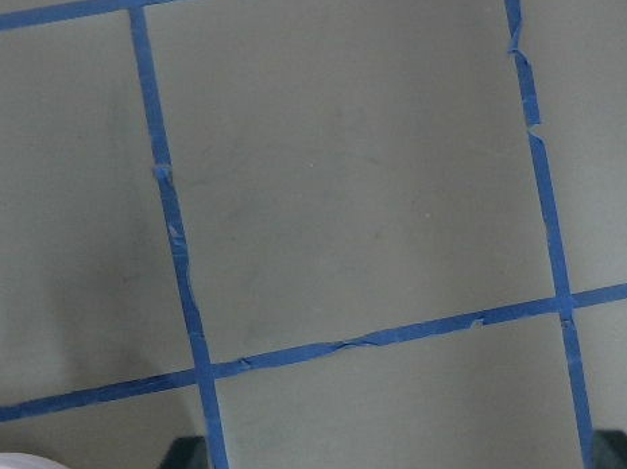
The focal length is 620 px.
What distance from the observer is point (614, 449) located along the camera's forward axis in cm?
13.1

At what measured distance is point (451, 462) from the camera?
1.322ft

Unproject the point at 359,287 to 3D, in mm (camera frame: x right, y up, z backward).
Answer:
(29, -34, -398)

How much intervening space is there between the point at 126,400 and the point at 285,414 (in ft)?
0.327

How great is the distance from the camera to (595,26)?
39.1 centimetres

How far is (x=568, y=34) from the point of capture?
39.1cm

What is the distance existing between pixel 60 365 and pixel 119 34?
0.209m

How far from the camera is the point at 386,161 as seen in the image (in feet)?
1.294

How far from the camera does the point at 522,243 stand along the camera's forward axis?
397 millimetres

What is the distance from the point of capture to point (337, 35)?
390 millimetres

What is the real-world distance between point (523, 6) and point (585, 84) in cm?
6.5

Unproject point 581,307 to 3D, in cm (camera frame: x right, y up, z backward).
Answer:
(17.6, -4.8, -39.9)

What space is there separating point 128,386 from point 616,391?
0.315 meters

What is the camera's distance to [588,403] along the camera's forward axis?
40.3 centimetres

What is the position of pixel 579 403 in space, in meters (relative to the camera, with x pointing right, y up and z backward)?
(0.175, -0.111, -0.403)

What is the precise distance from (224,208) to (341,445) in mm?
169

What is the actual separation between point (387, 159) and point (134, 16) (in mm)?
180

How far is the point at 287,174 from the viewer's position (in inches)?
15.53
